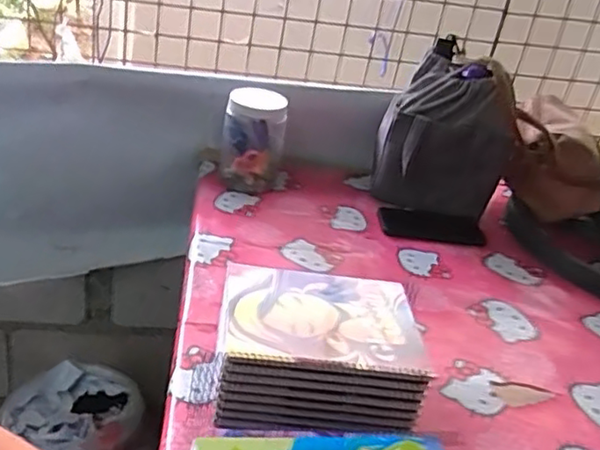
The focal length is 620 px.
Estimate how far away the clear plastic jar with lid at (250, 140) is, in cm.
106.5
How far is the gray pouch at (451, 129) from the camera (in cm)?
107.1
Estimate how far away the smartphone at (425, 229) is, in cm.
102.2
